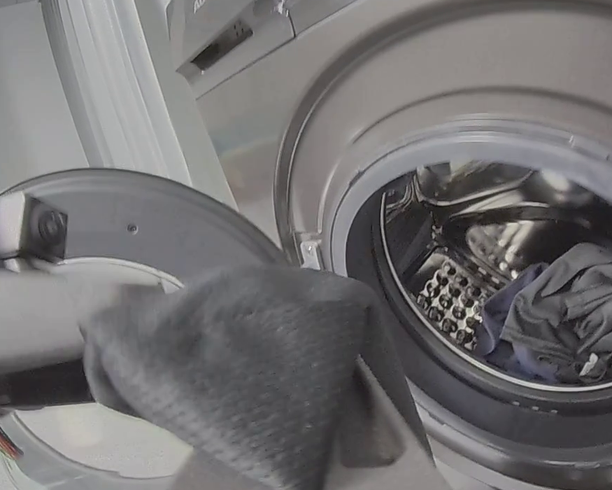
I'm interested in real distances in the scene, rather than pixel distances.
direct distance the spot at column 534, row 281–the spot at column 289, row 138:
34.0 cm
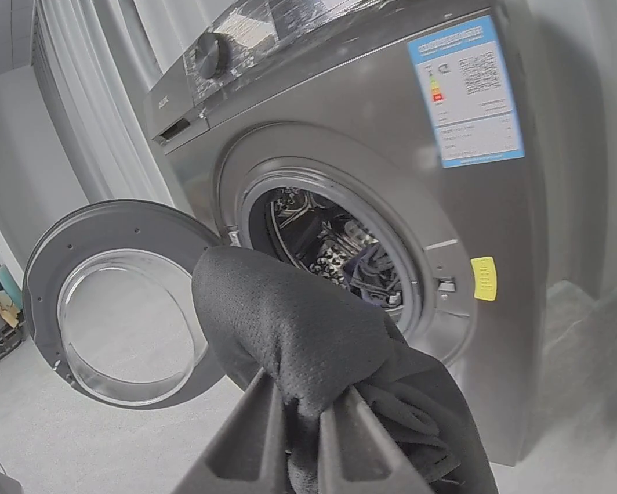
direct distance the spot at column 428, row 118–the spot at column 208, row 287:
21.8 cm
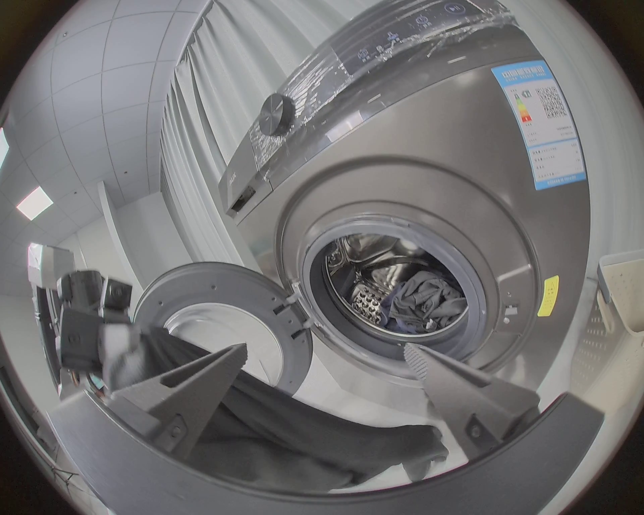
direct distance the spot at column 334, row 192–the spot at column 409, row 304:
36.4 cm
